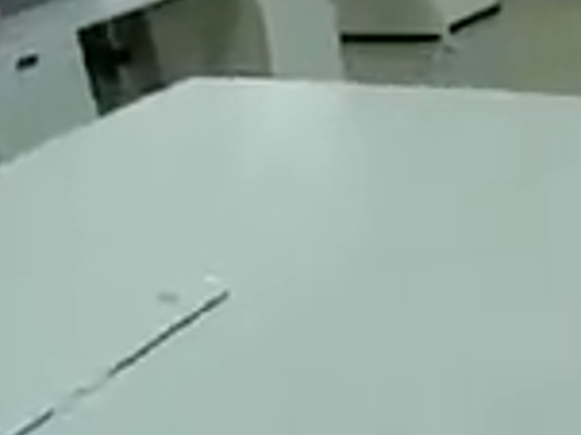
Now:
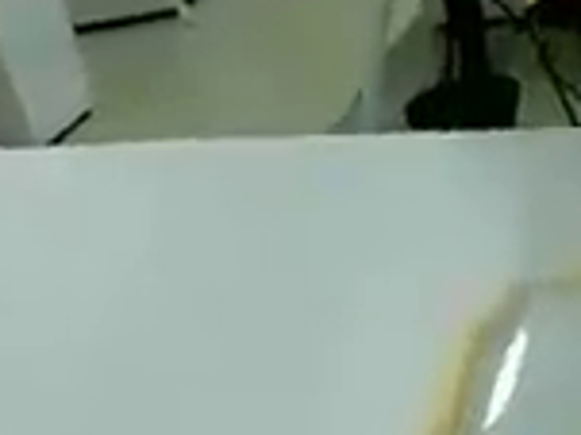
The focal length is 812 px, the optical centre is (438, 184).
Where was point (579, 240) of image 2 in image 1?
out of view
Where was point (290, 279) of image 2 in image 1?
[545, 184]
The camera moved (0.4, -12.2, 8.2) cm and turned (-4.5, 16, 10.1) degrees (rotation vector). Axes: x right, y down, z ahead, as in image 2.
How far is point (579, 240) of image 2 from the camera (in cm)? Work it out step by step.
Match in image 1: out of view, so can't triangulate
Estimated depth ≈ 56.6 cm
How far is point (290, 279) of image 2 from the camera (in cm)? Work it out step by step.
Match in image 1: (545, 184)
Lens distortion: small
With the camera's turn undone = (545, 184) rotated by (4.5, -16, -10.1) degrees = (310, 121)
Parallax in y = 121 - 279 = -158 px
Pixels from centre = 121 - 184 = -63 px
Depth = (focal length * move down - pixels from centre * move ahead) / parallax = (812 * (-12.2) - (-63) * 8.2) / (-158) = (-9906.4 - (-516.6)) / (-158) = -9389.8 / (-158) = 59.4 cm
